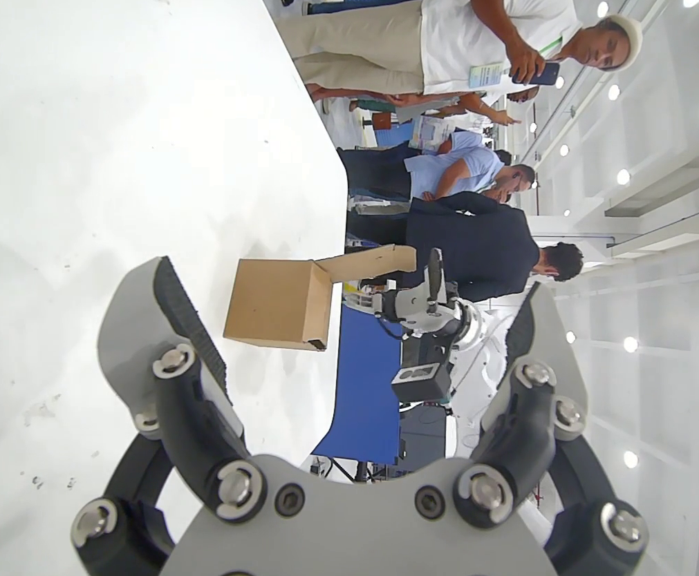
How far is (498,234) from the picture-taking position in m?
1.447

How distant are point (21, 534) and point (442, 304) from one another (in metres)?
0.397

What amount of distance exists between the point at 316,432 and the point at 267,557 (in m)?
0.632

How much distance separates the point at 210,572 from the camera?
0.053 meters

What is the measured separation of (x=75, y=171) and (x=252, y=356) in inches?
10.08

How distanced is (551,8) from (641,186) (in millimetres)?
4577

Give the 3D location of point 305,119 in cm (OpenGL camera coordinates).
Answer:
(-6.9, 26.6, -50.8)

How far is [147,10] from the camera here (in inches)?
7.98

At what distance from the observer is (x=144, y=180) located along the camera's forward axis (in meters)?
0.216

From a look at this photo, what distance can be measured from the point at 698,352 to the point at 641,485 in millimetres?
2243

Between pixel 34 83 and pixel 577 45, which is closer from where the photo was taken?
pixel 34 83

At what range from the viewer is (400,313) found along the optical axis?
1.419ft

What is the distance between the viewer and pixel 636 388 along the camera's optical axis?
4.977 m

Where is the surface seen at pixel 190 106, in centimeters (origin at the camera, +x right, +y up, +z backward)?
(-12.7, 14.5, -25.4)

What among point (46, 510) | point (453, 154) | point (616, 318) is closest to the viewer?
point (46, 510)

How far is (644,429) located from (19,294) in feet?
22.898

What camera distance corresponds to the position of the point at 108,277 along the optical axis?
0.646 feet

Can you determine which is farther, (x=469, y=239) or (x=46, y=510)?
(x=469, y=239)

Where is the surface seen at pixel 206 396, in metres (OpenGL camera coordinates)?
(-0.032, -0.025, -0.076)

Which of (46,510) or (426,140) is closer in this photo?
(46,510)

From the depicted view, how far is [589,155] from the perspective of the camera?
4999mm

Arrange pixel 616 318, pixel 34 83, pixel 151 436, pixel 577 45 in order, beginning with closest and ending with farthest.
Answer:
pixel 151 436, pixel 34 83, pixel 577 45, pixel 616 318

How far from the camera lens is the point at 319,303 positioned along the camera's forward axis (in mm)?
346
